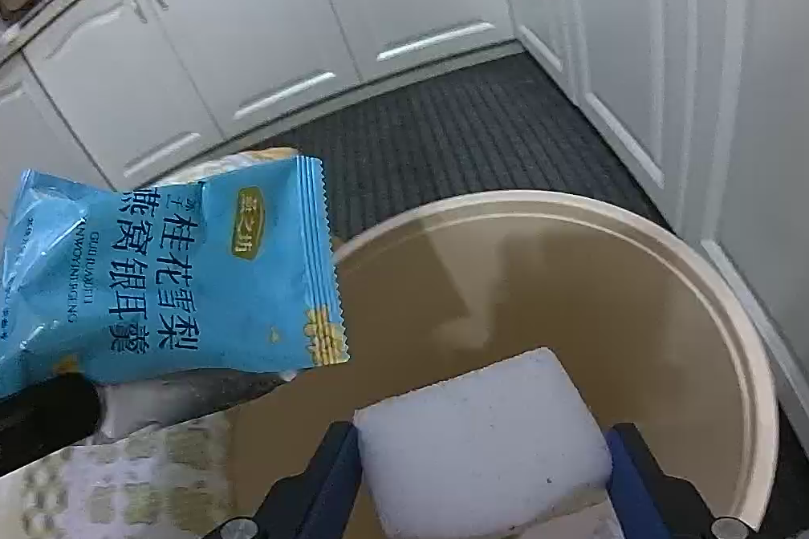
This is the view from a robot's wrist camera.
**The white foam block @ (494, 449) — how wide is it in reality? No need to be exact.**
6 centimetres.

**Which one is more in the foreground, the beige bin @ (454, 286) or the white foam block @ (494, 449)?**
The white foam block.

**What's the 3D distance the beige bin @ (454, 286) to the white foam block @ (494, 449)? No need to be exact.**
22 centimetres.

